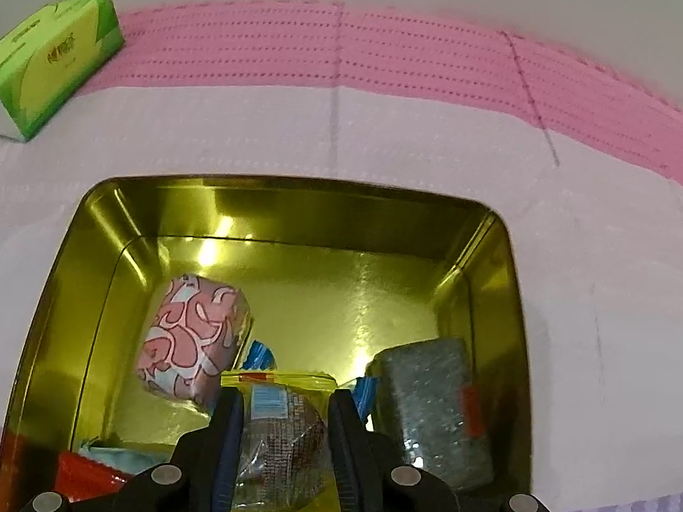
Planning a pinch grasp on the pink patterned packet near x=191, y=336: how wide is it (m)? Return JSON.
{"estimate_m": 0.038}
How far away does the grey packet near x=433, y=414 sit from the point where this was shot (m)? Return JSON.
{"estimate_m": 0.128}
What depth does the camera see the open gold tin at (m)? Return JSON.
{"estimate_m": 0.140}
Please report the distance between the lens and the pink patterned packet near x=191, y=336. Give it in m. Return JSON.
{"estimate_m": 0.146}
